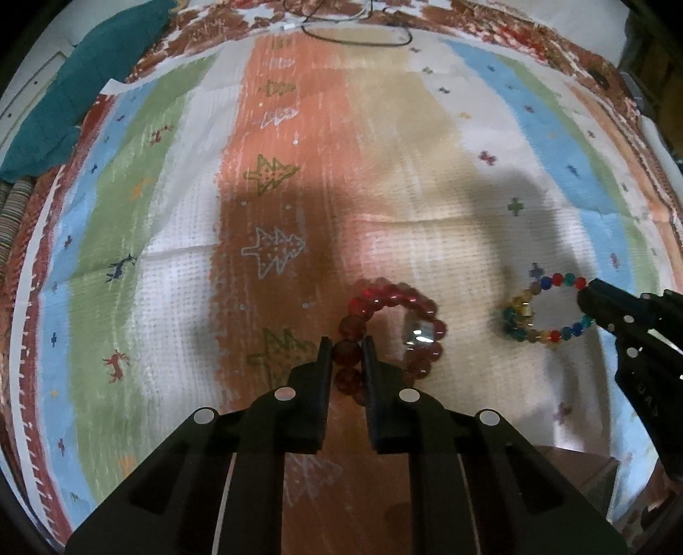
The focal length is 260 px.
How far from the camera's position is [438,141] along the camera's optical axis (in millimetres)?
197

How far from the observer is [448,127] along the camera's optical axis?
0.204 m

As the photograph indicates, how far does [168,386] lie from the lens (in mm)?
129

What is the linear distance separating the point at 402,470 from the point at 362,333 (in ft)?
0.285

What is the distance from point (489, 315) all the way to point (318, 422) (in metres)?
0.135

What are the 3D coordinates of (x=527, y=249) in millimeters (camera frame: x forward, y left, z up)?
(167, -141, 25)

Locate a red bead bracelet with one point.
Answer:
[394,294]

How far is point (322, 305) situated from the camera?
0.151 meters

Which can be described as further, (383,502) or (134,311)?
(134,311)

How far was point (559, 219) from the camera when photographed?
17.3cm

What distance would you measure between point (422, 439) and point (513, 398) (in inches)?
5.01

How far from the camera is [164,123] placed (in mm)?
209

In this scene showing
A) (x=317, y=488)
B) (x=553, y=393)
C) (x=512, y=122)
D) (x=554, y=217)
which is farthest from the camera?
(x=512, y=122)

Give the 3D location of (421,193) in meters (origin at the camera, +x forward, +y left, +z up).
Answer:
(0.179, -0.055, 0.065)

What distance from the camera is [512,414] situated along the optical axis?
13.2cm

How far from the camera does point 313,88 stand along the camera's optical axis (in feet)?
0.714

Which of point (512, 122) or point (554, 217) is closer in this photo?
point (554, 217)

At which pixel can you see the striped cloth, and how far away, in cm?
(298, 170), 18.2 cm

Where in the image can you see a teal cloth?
(86, 81)

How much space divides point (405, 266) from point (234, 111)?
22.3 centimetres

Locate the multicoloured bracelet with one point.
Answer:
(542, 311)
